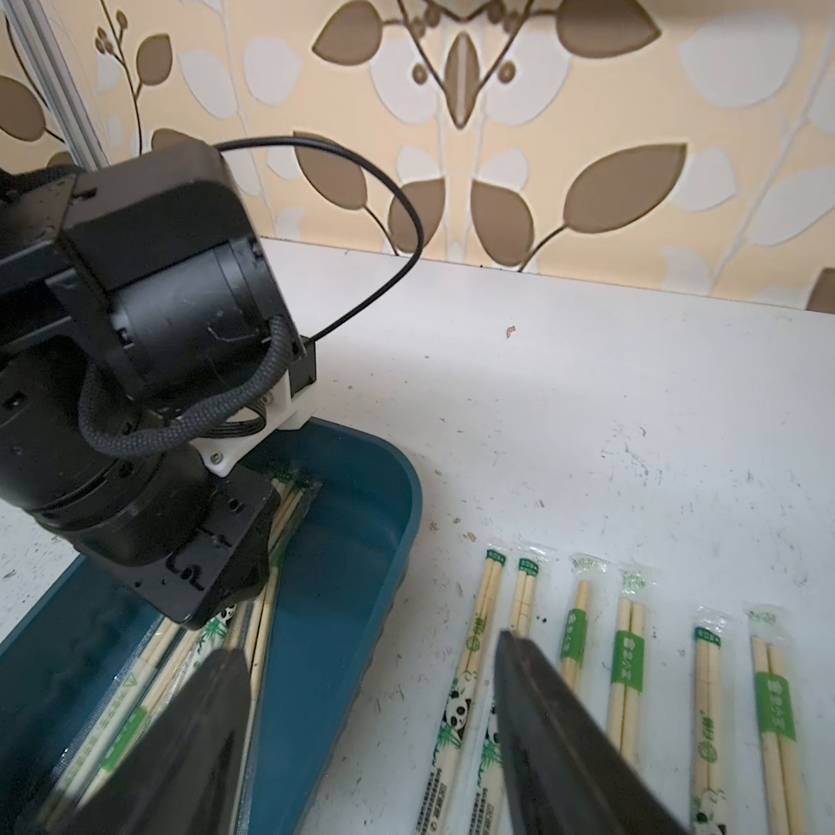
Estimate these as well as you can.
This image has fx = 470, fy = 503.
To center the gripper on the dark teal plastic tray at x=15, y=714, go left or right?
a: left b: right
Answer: a
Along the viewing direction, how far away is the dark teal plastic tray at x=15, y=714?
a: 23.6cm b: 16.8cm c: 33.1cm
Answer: a
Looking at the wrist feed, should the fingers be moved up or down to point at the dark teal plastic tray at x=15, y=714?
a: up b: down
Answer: b
